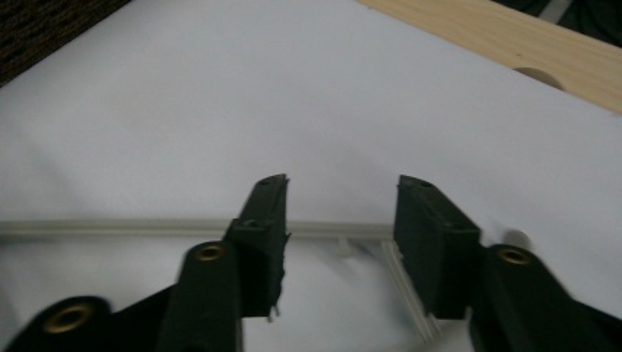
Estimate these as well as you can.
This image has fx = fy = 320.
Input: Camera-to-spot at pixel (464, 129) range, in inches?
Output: 9 in.
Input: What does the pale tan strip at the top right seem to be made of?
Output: It seems to be made of wood.
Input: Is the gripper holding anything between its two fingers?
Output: No, nothing is held.
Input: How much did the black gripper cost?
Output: Can't tell from the photo.
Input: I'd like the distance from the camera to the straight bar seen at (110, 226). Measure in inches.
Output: 8 in.
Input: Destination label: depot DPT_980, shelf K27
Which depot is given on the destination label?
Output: The label gives the depot as DPT_980.
